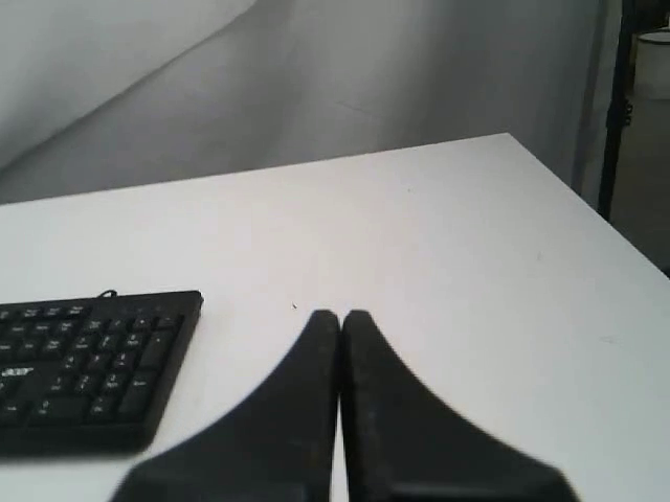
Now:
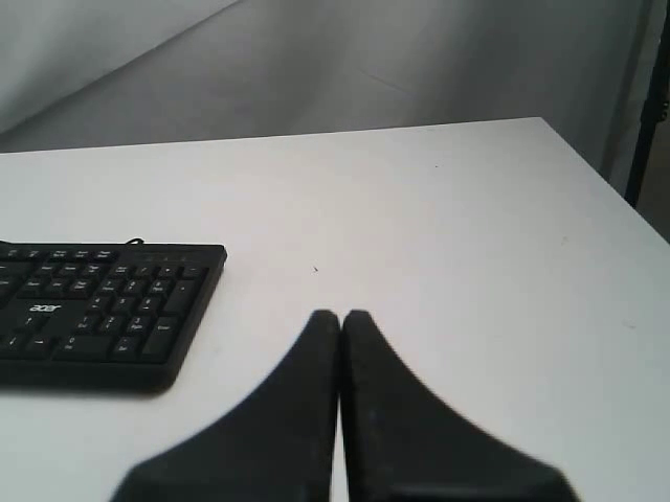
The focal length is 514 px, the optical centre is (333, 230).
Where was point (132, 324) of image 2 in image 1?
[107, 382]
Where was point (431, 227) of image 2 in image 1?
[407, 253]
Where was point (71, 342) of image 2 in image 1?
[45, 406]
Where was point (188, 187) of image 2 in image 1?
[162, 231]
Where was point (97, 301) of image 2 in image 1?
[71, 360]
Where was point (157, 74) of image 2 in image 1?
[127, 118]
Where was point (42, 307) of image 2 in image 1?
[14, 371]
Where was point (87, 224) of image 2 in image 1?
[60, 278]
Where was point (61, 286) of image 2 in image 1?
[33, 347]
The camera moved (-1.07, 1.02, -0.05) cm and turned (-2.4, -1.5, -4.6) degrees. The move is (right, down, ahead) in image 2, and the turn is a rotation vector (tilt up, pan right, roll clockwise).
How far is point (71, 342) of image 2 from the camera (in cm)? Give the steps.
Same point in image 1: (45, 406)
Lens distortion: small
Corrected for the turn = (45, 406) rotated by (2.4, 1.5, 4.6) degrees = (54, 358)
Parallax in x = 54 - 71 = -17 px
Pixels from centre = 54 - 333 = -279 px
Depth = (focal length * move right - pixels from centre * move ahead) / parallax = (514 * (-1.07) - (-279) * (-0.05)) / (-17) = (-549.98 - 13.95) / (-17) = -563.93 / (-17) = 33.2 cm
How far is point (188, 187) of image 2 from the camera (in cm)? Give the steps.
Same point in image 1: (162, 231)
Lens distortion: small
Corrected for the turn = (162, 231) rotated by (2.4, 1.5, 4.6) degrees = (178, 196)
Parallax in x = 178 - 188 = -10 px
Pixels from centre = 178 - 333 = -155 px
Depth = (focal length * move right - pixels from centre * move ahead) / parallax = (514 * (-1.07) - (-155) * (-0.05)) / (-10) = (-549.98 - 7.75) / (-10) = -557.73 / (-10) = 55.8 cm
